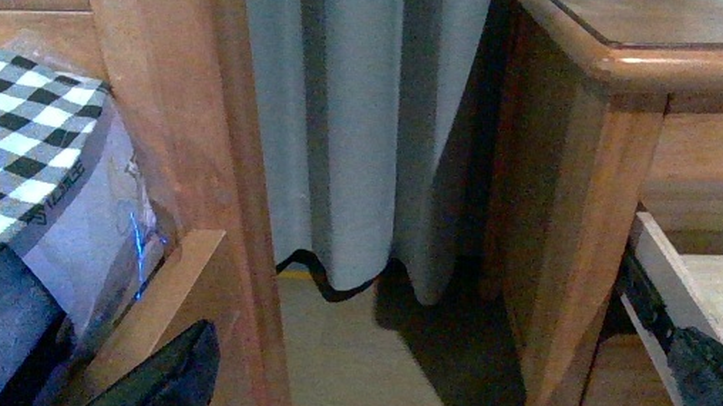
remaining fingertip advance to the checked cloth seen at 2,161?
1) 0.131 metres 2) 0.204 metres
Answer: 1
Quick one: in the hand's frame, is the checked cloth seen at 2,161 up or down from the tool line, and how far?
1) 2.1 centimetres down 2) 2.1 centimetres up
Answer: 1
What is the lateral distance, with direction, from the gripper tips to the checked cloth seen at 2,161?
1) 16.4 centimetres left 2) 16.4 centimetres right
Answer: 1
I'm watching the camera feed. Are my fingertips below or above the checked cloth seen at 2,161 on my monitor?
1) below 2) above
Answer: 1
